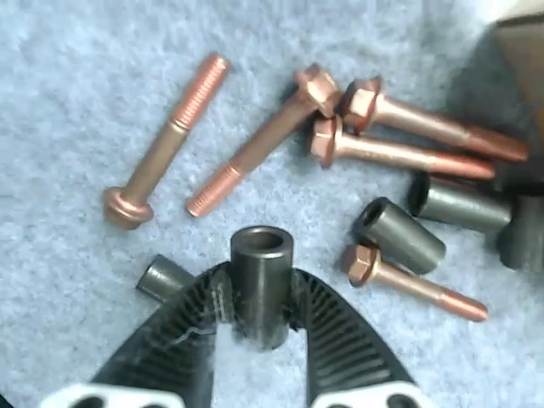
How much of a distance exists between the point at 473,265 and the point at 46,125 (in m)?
0.19

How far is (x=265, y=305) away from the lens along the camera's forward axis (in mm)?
111

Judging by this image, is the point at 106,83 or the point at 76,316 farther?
the point at 76,316

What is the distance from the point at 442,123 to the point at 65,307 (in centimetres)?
18.0

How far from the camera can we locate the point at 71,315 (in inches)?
7.10

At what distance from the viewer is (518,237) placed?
0.15 meters

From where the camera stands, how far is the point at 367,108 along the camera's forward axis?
0.13 meters

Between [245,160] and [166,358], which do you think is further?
[245,160]

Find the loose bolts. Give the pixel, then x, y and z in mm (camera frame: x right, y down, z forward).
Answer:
(171, 138), at (-41, -24, 141)

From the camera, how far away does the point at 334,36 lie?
0.13 m

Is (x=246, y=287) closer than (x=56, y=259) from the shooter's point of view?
Yes

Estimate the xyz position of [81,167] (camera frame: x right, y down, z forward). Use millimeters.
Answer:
(-80, -15, 153)

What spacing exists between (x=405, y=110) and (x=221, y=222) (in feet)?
0.28

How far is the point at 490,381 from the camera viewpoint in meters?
0.20

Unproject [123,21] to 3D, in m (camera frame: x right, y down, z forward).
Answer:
(-0.054, -0.063, 0.132)

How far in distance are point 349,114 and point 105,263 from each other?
122 millimetres

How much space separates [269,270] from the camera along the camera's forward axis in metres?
0.11

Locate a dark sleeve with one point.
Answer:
(262, 250)

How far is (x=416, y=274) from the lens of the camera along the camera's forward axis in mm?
168
